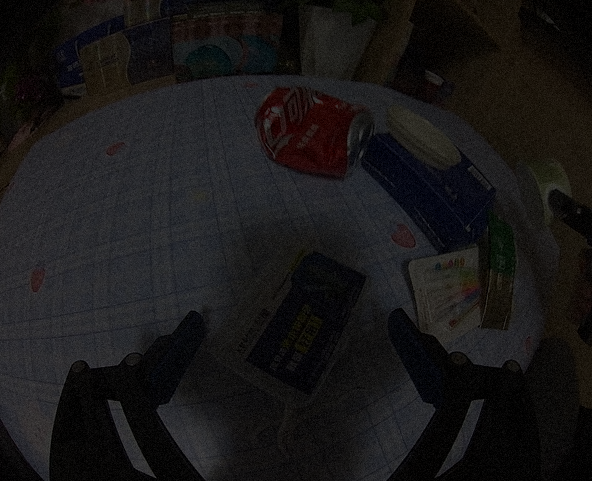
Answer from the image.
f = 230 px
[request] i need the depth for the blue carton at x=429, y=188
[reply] approximately 15.2cm
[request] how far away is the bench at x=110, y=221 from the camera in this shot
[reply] approximately 13.7cm
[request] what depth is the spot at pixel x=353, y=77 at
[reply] approximately 45.1cm
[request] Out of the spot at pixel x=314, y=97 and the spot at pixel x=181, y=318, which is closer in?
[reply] the spot at pixel x=181, y=318
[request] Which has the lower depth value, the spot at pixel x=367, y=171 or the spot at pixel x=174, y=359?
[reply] the spot at pixel x=174, y=359
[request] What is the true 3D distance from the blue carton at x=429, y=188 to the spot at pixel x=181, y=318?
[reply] approximately 19.6cm
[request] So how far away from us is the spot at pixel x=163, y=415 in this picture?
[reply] approximately 8.4cm
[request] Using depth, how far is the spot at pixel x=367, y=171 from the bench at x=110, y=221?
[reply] approximately 23.7cm
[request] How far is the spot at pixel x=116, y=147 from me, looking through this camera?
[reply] approximately 18.1cm
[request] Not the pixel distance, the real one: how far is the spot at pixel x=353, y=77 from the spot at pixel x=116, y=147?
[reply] approximately 54.6cm
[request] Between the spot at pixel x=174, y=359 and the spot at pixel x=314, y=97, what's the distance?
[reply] approximately 23.5cm
